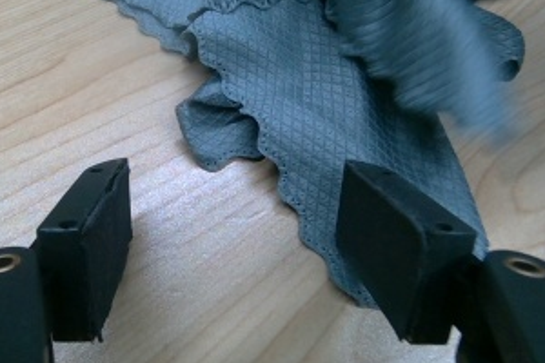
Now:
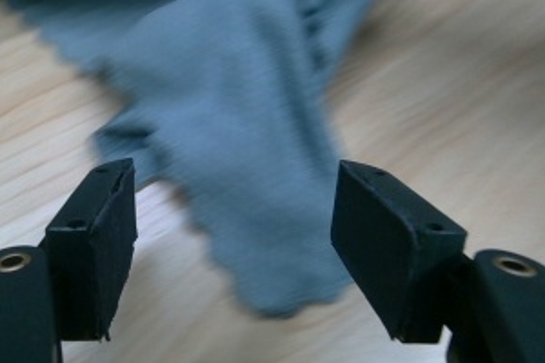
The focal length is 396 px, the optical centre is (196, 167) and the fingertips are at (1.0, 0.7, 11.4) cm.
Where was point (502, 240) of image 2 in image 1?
out of view
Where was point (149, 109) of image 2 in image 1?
[237, 81]
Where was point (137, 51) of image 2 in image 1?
[223, 21]
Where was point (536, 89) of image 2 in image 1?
out of view
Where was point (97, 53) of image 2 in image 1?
[179, 22]
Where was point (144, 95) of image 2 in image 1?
[231, 66]
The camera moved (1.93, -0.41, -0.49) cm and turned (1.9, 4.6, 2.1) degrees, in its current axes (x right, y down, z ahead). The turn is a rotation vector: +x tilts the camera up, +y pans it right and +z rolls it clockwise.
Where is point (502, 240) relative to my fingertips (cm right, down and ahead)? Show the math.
In image 1: out of view, so can't triangulate
Estimated depth: about 12.4 cm
Right of the camera = (x - centre x) * depth / focal length = (502 - 196) * 12.4 / 396 = 9.6 cm
Down from the camera = (y - centre y) * depth / focal length = (240 - 167) * 12.4 / 396 = 2.3 cm
Offset = (right, down, depth) - fingertips = (9.6, 2.3, 12.4) - (1.0, 0.7, 11.4) = (8.6, 1.6, 1.0) cm
Is that point where the fingertips would close? no
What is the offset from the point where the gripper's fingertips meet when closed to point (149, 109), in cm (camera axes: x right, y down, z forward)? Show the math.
In image 1: (237, 81)
Lens distortion: small
Corrected for the turn = (237, 81) rotated by (-1.9, -4.6, -2.1) degrees = (202, 94)
Disparity in x = 202 - 149 = 53 px
Pixels from centre = 202 - 196 = 6 px
Depth = (focal length * move right - pixels from centre * move ahead) / disparity = (396 * 1.93 - 6 * (-0.49)) / 53 = (764.28 - (-2.94)) / 53 = 767.22 / 53 = 14.5 cm
Right of the camera = (x - centre x) * depth / focal length = (149 - 196) * 14.5 / 396 = -1.7 cm
Down from the camera = (y - centre y) * depth / focal length = (109 - 167) * 14.5 / 396 = -2.1 cm
Offset = (right, down, depth) - fingertips = (-1.7, -2.1, 14.5) - (1.0, 0.7, 11.4) = (-2.7, -2.8, 3.1) cm
Is that point where the fingertips would close? no
